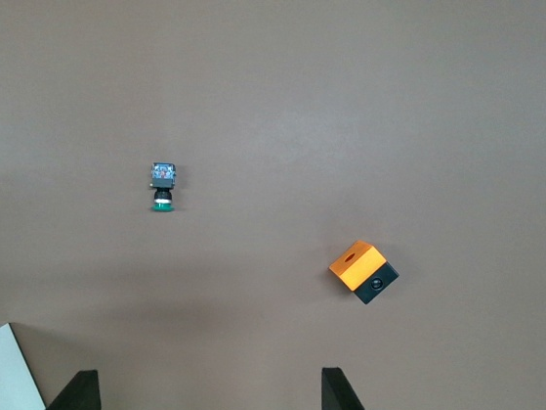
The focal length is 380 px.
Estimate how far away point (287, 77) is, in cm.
62.7
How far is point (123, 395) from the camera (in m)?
0.700
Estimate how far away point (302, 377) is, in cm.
69.2
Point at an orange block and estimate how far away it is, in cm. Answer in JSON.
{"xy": [360, 261], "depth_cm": 58.8}
